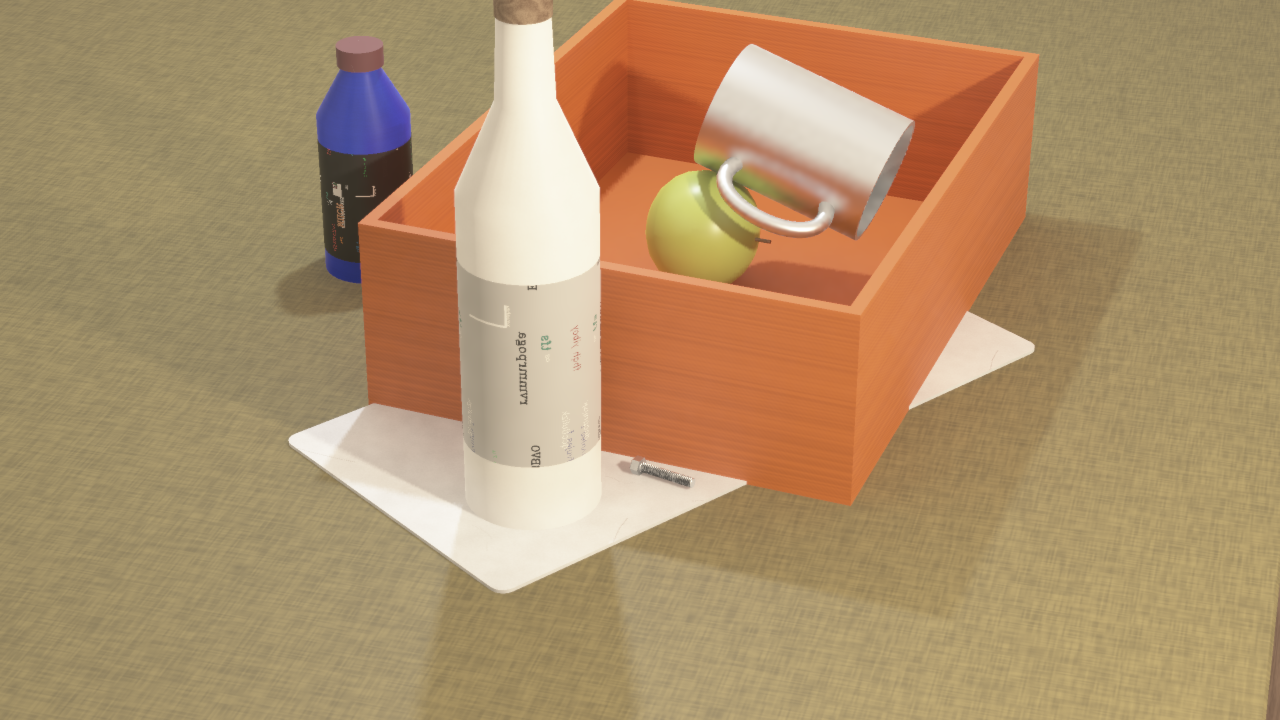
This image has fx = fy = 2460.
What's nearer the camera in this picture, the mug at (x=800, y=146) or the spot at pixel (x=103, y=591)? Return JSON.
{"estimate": "spot at pixel (x=103, y=591)"}
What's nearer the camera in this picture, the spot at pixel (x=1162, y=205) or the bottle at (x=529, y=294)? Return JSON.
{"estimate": "bottle at (x=529, y=294)"}
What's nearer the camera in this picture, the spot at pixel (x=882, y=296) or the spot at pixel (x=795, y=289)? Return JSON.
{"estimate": "spot at pixel (x=882, y=296)"}
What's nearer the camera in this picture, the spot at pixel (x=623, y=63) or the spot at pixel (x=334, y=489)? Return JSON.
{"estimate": "spot at pixel (x=334, y=489)"}
